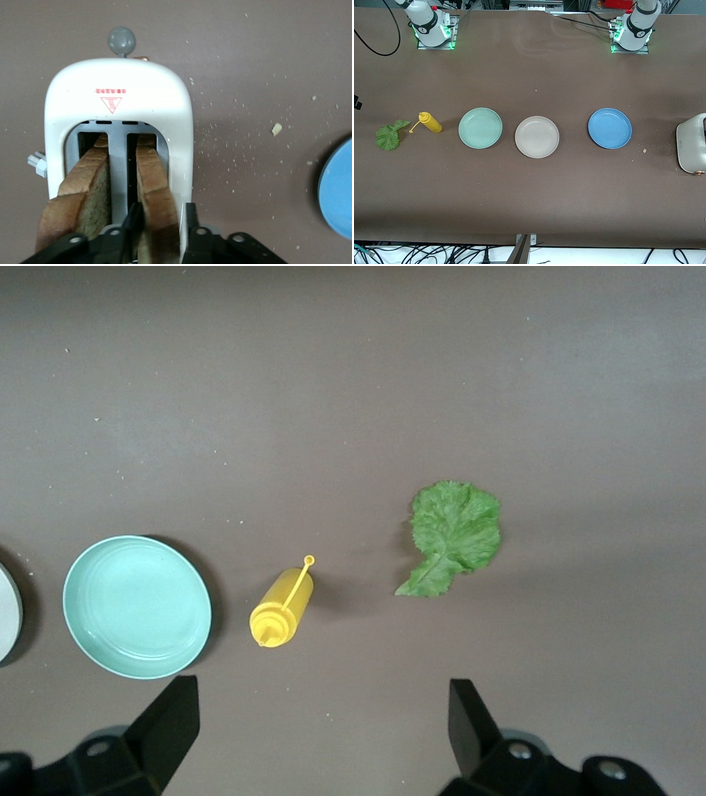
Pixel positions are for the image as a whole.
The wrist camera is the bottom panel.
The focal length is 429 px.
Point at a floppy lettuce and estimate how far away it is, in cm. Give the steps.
Position in the image: (451, 535)
Edge pixels: (442, 593), (462, 483)
Size in pixels = sqrt((462 - 442)^2 + (593 - 483)^2) = 112 px
True size: about 14.4 cm
Distance from the camera = focal length * true size / size in pixels = 429 * 14.4 / 112 = 55.2 cm
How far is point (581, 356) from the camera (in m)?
0.504
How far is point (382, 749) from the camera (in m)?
0.606
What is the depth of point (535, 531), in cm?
54.4
